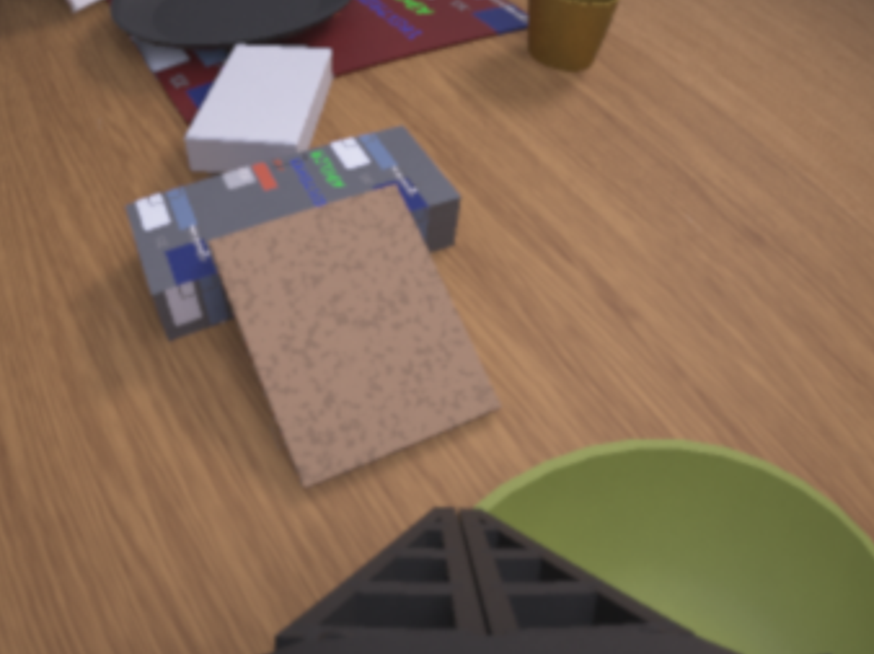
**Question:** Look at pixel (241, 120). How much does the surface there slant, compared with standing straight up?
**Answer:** 90 degrees

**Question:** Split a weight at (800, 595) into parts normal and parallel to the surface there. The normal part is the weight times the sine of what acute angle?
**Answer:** 51 degrees

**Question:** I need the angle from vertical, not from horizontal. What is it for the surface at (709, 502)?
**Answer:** 43 degrees

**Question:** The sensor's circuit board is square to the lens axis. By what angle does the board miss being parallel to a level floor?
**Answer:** 38 degrees

